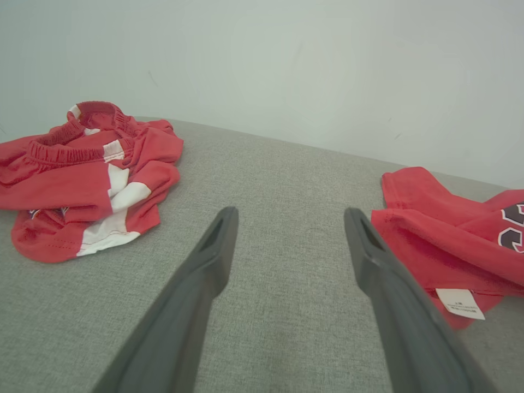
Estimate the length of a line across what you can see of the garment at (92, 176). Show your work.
Physical span ≈ 18.0 cm
Endpoints: (9, 209), (182, 142)
Apparent span = √((182 − 9)² + (209 − 142)²) = 186 px
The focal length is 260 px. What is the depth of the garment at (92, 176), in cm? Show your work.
Depth = focal length × physical span ÷ apparent span = 260 × 18.0 ÷ 186 = 25.2 cm
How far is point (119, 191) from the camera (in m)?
0.23
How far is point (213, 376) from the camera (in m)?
0.16
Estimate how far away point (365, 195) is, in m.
0.33
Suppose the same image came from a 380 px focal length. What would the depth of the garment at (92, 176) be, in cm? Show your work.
Depth = focal length × physical span ÷ apparent span = 380 × 18.0 ÷ 186 = 36.8 cm
